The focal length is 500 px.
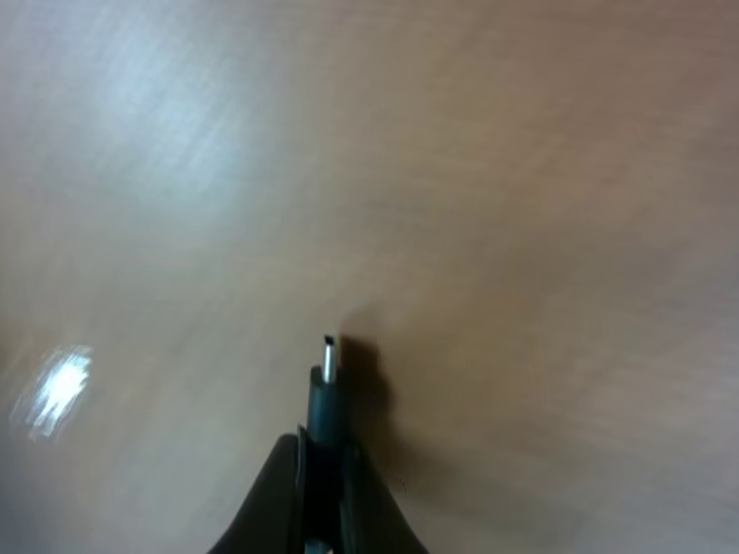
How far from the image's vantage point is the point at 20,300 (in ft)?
0.347

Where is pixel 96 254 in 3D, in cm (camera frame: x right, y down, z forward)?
(-5.8, -0.5, 10.1)

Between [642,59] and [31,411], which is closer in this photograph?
[642,59]

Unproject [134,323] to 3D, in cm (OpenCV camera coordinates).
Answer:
(-5.0, 1.0, 10.1)

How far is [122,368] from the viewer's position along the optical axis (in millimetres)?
103

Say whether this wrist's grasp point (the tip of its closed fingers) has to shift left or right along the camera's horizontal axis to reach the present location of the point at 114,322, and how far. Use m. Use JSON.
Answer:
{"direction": "left", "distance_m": 0.045}

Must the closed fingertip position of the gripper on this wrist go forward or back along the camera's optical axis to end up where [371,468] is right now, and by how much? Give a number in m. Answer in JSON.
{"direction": "back", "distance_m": 0.017}

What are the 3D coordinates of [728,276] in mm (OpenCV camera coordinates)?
(56, 0, 83)

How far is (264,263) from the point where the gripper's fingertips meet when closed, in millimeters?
39

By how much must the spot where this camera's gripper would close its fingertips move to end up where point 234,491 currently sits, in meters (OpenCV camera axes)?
(-0.019, 0.010, 0.008)

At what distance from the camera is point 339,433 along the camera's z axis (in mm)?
88

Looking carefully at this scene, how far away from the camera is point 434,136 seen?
0.087m

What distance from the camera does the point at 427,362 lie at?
9.2 cm

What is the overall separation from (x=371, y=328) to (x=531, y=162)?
4.0cm

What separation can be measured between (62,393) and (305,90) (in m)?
0.085

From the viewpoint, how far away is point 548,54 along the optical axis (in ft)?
0.272

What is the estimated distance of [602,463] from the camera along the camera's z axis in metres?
0.090

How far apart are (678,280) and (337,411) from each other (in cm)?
6.0

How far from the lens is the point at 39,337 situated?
106 millimetres

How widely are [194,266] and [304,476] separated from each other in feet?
0.152

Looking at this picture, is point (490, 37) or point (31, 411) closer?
point (490, 37)

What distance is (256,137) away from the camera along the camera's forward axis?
0.092 metres

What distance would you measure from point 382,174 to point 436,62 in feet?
0.068
